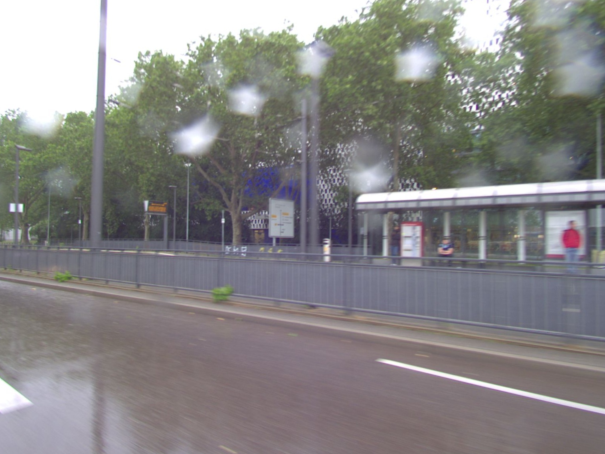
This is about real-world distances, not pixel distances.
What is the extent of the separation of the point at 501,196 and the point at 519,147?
36.9 feet

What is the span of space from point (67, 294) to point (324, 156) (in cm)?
4508

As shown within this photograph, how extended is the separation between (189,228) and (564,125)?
43.5 metres

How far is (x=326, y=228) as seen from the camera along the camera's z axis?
46941 mm

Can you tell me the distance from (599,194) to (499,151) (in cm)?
1185

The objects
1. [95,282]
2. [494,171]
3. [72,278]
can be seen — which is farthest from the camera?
[494,171]

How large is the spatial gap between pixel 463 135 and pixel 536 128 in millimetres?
6202

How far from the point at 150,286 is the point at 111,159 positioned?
37.1 m

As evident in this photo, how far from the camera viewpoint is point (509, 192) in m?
15.3

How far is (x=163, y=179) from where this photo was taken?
36903 mm

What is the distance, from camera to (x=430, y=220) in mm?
18307

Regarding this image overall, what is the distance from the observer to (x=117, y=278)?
986cm

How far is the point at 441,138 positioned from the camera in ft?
117

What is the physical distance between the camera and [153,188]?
38.2 metres

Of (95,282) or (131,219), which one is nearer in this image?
(95,282)

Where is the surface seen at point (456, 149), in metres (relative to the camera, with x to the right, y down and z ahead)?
(12.95, -6.41, 35.11)

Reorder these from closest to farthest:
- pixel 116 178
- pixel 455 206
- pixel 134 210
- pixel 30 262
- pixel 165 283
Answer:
1. pixel 165 283
2. pixel 30 262
3. pixel 455 206
4. pixel 116 178
5. pixel 134 210

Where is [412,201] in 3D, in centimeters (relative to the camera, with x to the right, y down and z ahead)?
(452, -102, 1696)

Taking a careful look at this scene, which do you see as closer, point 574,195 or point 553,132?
point 574,195

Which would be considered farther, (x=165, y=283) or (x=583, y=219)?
(x=583, y=219)

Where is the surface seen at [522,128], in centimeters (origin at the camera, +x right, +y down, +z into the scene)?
(1254, -551, 2411)

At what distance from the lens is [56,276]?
1132cm

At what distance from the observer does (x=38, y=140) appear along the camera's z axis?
52359 mm
